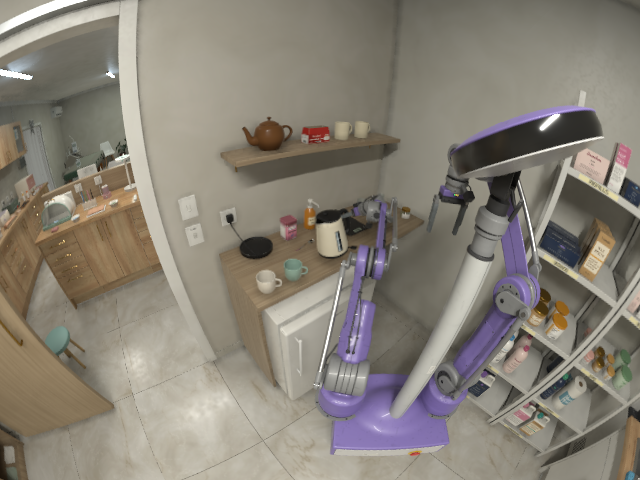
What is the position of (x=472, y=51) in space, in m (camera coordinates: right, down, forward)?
(0.864, -1.068, 0.967)

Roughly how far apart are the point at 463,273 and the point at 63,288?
10.058 ft

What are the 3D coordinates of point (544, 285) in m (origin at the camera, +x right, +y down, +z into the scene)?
(1.347, 0.273, 1.080)

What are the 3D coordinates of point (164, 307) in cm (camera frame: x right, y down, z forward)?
(-143.7, 62.4, 197.9)

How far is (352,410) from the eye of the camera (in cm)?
64.3

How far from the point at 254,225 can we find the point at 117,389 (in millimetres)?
1683

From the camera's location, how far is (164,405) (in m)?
1.25

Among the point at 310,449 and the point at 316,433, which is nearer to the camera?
the point at 310,449

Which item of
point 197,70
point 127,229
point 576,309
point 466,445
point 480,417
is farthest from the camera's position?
point 127,229

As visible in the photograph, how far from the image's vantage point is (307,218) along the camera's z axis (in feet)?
4.82

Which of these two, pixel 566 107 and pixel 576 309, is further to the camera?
pixel 576 309

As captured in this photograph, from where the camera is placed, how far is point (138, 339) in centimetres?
164.7

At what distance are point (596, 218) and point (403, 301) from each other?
5.495 ft

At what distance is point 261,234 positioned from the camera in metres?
1.42

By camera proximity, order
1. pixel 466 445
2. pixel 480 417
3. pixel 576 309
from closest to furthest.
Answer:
pixel 576 309
pixel 466 445
pixel 480 417

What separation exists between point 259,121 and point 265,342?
1078mm

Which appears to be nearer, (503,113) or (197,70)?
(197,70)

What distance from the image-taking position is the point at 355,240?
1443 millimetres

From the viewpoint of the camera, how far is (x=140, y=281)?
2.20m

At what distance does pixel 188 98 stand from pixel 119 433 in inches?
81.63

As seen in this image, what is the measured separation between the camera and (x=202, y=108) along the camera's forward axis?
88.0cm

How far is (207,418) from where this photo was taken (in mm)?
1249

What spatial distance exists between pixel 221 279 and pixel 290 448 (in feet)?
3.69
